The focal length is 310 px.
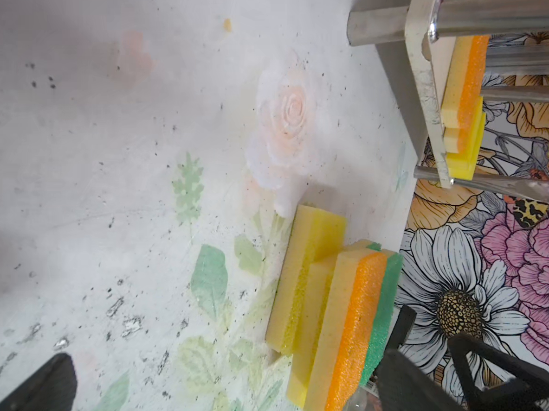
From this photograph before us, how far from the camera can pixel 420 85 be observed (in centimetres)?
31.2

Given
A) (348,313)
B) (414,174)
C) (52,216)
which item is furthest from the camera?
(414,174)

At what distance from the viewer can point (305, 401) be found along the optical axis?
9.34 inches

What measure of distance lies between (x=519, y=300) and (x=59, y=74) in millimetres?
830

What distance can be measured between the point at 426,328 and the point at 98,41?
2.667ft

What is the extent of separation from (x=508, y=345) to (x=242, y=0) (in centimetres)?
78.2

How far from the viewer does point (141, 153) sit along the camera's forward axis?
0.13 m

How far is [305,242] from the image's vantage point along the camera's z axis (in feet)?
0.85

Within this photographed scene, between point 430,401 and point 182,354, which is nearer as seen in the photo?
point 430,401

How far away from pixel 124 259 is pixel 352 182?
28.8 cm

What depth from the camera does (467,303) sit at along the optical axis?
724 millimetres

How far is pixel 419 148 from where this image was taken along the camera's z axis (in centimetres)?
65.3

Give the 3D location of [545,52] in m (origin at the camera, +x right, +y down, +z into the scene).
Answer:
(0.534, -0.289, 0.703)

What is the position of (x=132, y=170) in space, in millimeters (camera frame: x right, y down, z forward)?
(-62, -14, 128)

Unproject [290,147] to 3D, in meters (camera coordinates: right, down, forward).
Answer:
(0.010, -0.042, 0.238)

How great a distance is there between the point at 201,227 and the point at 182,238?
14 mm

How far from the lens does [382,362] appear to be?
103mm

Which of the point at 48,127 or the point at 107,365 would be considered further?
the point at 107,365

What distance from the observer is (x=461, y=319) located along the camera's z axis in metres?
0.72

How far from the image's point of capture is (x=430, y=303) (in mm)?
752

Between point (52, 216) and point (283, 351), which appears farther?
point (283, 351)

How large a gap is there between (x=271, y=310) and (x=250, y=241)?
0.08m

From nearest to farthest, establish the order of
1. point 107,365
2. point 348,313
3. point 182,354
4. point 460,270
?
point 107,365 → point 182,354 → point 348,313 → point 460,270
